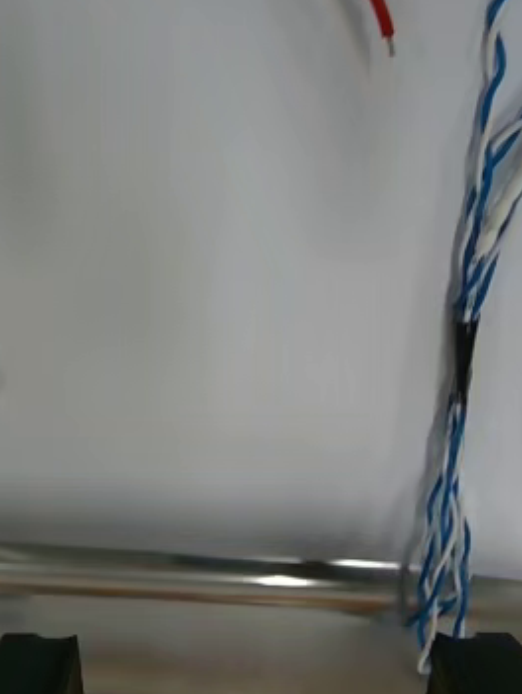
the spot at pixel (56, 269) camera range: 14.0 cm
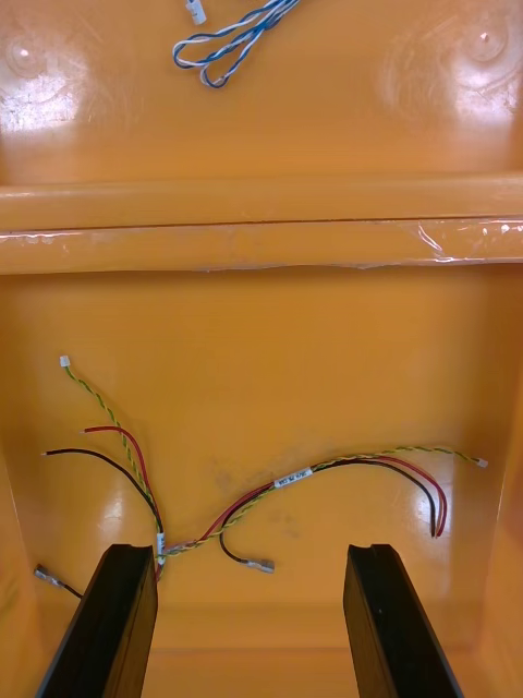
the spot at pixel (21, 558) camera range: 27.2 cm
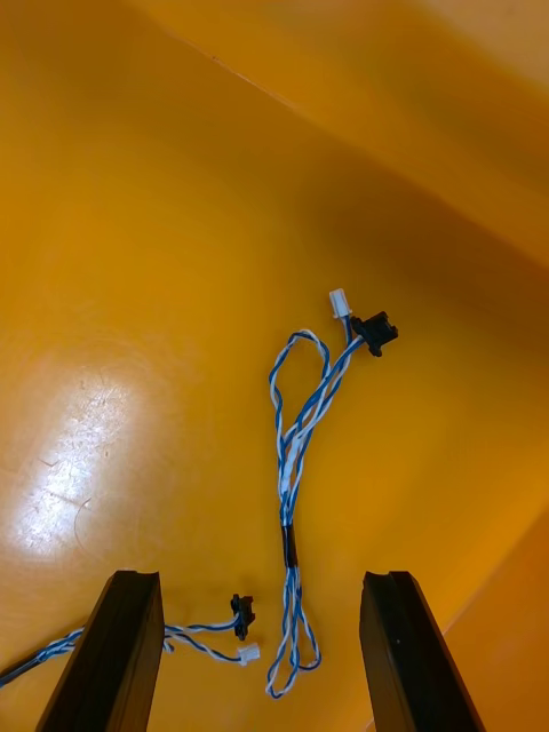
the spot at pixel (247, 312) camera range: 14.5 cm
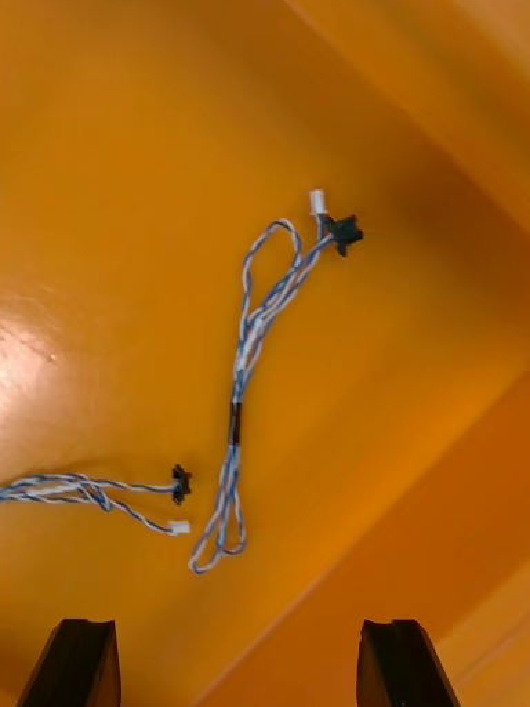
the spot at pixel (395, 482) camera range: 22.8 cm
